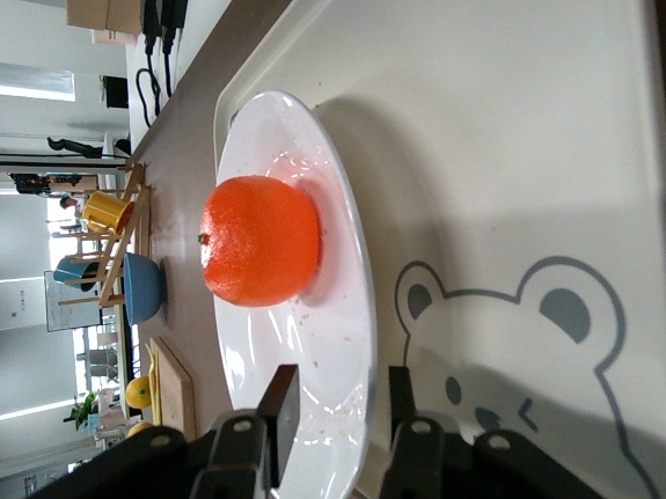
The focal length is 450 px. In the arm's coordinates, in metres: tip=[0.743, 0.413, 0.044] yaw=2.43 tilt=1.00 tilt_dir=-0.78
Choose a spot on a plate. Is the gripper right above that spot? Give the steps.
Plate: at (346, 334)
Going straight down, the gripper lands at: (372, 385)
Offset right in the image ≈ -0.053 m
Offset up in the image ≈ 0.005 m
Image right, in the arm's axes = (cos(yaw), sin(yaw)) = (cos(2.43), sin(2.43)) = (-0.757, 0.653)
Image up, in the arm's axes = (-sin(yaw), cos(yaw)) = (-0.653, -0.757)
Move = offset right × image right + offset up × image up = -0.053 × (-0.757, 0.653) + 0.005 × (-0.653, -0.757) = (0.037, -0.038) m
Goal = tip + move = (0.743, 0.413) + (0.037, -0.038) = (0.780, 0.375) m
Distance to move = √(0.037² + (-0.038)²) = 0.053 m
Lined up (within 0.02 m)? 0.053 ≥ 0.02, so no
